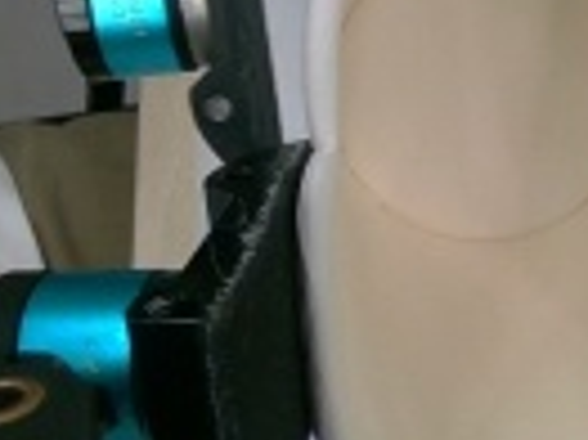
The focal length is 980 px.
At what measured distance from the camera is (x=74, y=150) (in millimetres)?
364

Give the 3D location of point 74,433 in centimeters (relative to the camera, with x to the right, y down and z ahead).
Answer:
(-1.4, 1.5, 7.1)

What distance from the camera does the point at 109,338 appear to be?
0.269 feet

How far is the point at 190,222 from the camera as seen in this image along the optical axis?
0.773 feet

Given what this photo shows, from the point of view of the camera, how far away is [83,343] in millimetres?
83

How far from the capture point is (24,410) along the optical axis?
73 millimetres

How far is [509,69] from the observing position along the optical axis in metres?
0.14

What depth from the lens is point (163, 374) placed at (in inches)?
3.04

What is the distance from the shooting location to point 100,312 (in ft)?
0.28

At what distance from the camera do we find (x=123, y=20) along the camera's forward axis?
0.13 metres
